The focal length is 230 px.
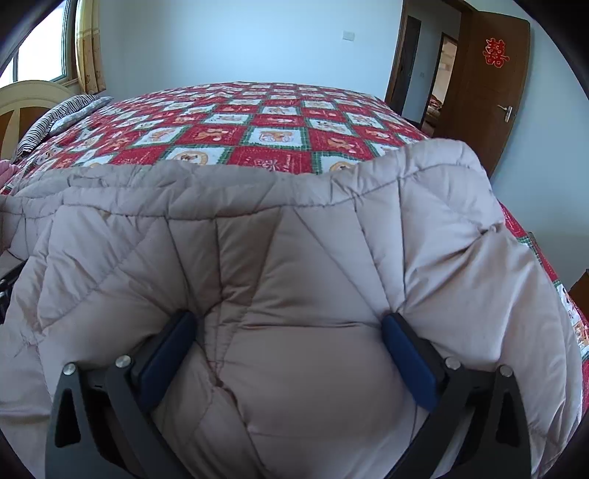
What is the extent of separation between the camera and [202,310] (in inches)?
4.12

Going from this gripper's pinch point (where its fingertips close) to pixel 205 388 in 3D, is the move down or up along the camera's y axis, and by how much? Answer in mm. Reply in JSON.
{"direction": "down", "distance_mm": 18}

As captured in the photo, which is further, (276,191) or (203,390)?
(276,191)

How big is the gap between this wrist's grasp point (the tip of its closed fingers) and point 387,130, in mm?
457

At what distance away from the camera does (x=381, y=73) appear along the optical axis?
139.6 centimetres

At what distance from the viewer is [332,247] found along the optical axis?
4.16 inches

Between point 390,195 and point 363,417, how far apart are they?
0.11 m

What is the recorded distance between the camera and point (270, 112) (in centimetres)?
41.2

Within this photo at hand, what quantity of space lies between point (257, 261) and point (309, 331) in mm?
40

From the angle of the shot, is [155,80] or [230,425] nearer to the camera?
[230,425]

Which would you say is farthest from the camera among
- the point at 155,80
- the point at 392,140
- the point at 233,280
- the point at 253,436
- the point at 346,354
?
the point at 155,80

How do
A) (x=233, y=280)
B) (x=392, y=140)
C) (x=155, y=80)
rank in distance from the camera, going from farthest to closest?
(x=155, y=80), (x=392, y=140), (x=233, y=280)

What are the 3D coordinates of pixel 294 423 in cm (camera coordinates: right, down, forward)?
(0.2, 6.3, 6.5)

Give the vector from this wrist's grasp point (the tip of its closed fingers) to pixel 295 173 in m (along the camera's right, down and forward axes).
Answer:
(0.006, -0.121, 0.103)

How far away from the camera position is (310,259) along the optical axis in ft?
0.34

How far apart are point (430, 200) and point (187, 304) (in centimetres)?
14.3

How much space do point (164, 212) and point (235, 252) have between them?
0.04 m

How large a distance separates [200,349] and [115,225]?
0.08m

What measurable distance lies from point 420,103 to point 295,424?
4384 mm

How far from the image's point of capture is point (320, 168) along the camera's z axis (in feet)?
0.80

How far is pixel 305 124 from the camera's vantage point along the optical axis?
0.36m

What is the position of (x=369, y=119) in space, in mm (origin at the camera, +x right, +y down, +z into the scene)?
(192, -313, 443)

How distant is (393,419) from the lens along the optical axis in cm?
6.4

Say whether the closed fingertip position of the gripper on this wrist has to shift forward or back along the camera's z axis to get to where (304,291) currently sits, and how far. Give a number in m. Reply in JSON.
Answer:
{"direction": "back", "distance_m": 0.031}

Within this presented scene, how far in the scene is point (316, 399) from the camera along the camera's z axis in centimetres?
7.1

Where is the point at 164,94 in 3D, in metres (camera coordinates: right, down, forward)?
(-0.538, -0.683, 0.694)
